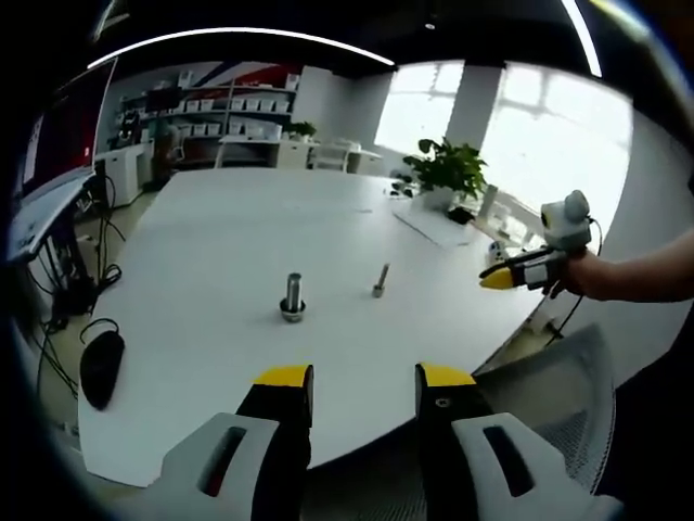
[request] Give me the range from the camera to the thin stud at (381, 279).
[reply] 38.1 cm
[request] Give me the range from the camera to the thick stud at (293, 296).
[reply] 28.5 cm
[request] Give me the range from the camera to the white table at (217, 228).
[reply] 45.2 cm
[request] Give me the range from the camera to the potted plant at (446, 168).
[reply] 92.8 cm
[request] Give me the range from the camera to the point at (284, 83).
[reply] 364.4 cm
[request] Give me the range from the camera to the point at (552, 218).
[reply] 22.4 cm
